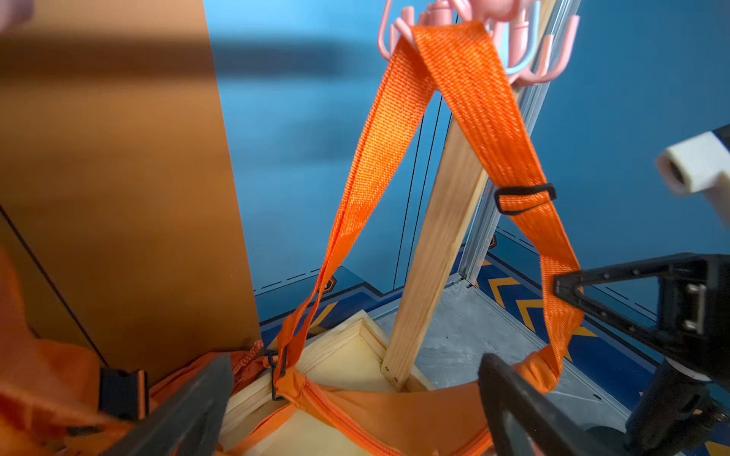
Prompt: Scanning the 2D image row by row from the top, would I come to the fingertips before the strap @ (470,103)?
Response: no

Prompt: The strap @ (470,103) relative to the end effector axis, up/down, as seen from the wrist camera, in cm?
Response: up 8.0

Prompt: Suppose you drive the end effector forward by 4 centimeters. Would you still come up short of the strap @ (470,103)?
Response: yes

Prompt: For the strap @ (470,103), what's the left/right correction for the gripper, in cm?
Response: right 6.0

